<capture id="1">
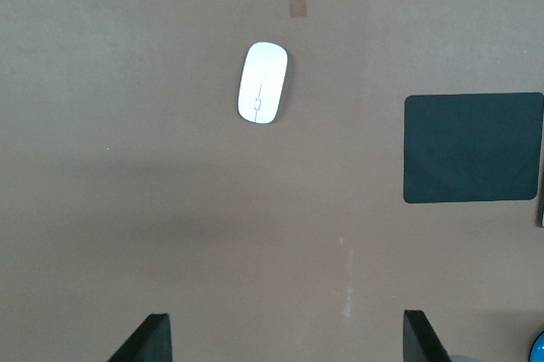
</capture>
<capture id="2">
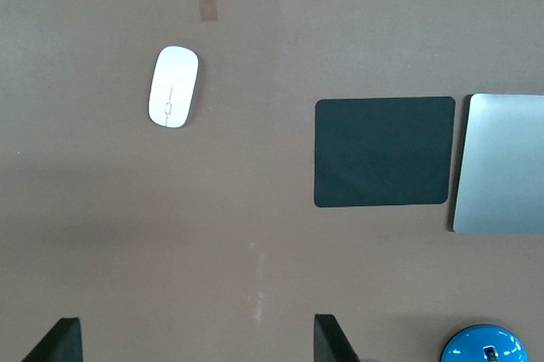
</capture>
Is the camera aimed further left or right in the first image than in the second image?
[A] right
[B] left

B

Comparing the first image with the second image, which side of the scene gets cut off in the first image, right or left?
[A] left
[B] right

B

